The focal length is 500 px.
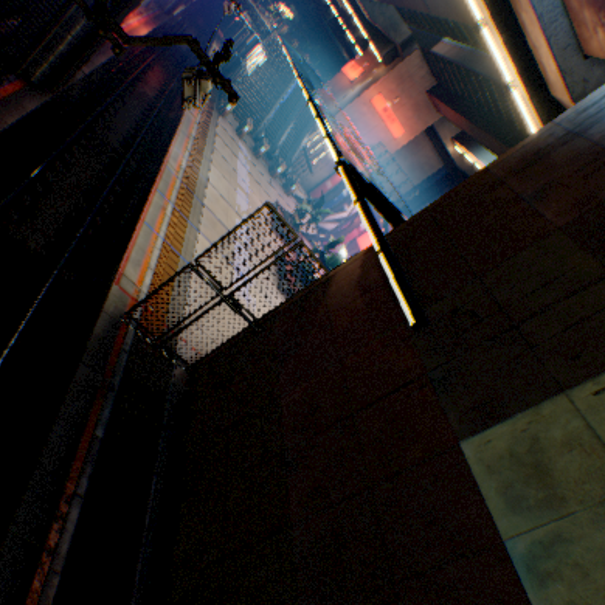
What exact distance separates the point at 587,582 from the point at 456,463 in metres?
2.04

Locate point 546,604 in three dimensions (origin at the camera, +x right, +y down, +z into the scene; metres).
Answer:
(2.53, 3.17, 5.36)

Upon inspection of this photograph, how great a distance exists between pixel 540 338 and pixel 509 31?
13.5 metres

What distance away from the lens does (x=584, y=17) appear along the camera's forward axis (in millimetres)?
15045

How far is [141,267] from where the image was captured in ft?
48.8

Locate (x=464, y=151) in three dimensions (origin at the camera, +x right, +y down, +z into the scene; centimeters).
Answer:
(1449, -1369, 4727)

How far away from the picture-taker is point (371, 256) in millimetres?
12029

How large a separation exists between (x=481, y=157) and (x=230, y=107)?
72.0 ft

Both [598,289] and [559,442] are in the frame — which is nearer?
[559,442]

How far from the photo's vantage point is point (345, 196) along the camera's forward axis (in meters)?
44.4

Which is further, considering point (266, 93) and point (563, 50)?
point (266, 93)

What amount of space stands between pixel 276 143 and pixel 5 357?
3811cm

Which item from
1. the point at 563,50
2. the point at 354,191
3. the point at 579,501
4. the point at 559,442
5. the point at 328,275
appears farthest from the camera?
the point at 563,50

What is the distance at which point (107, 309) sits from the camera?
1223cm

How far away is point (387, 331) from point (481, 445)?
3273mm

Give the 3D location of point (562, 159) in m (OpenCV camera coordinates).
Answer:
(4.94, -2.74, 10.17)

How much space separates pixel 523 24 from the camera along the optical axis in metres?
16.5

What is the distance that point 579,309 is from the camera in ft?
25.0

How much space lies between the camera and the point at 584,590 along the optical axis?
527cm

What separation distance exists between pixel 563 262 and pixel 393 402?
3505mm

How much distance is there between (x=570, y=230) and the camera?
28.8ft

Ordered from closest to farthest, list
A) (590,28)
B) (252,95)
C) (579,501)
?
(579,501)
(590,28)
(252,95)

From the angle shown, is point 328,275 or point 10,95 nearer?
point 328,275
